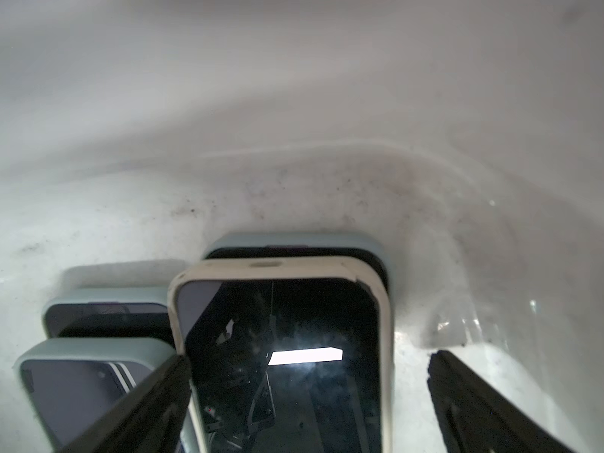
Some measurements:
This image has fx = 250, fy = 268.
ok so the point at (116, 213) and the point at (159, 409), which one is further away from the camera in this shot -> point at (116, 213)
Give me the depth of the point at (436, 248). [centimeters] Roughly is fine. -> 10
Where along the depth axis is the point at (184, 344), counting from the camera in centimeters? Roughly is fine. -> 10
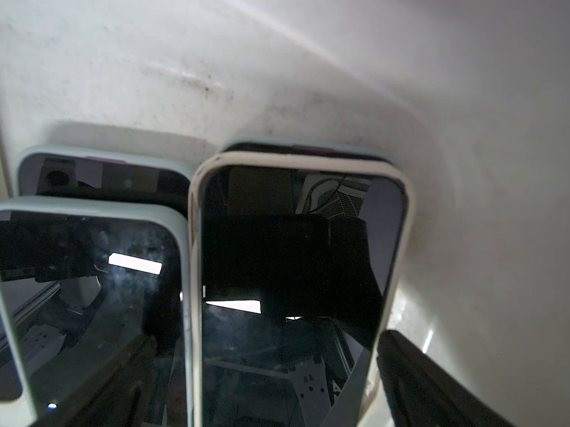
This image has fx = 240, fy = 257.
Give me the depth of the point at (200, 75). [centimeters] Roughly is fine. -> 8
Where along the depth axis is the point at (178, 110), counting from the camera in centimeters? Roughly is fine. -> 9
